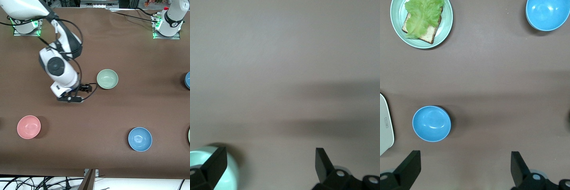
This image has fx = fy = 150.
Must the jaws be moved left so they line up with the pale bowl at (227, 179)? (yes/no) yes
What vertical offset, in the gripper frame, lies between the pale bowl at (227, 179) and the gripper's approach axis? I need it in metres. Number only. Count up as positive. -0.144
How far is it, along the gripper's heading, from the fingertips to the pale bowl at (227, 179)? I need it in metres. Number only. 0.156
